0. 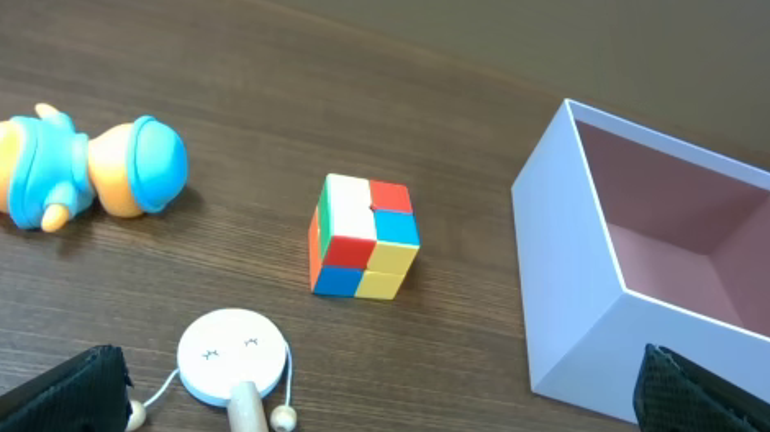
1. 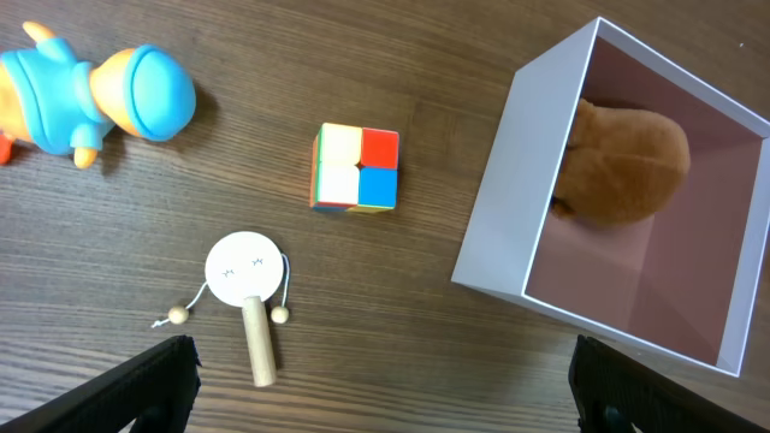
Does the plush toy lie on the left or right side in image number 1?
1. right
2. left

1

